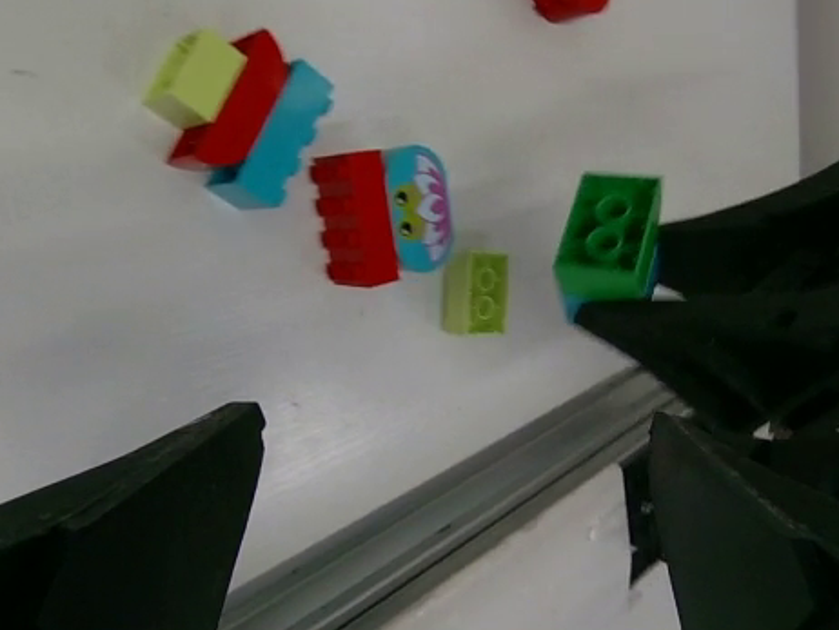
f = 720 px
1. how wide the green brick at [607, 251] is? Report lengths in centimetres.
3.5 cm.
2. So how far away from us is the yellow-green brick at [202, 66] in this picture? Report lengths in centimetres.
27.4 cm.
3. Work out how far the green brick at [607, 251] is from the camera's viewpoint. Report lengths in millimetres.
267 mm.
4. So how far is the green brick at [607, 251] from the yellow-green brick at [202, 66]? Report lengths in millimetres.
171 mm.
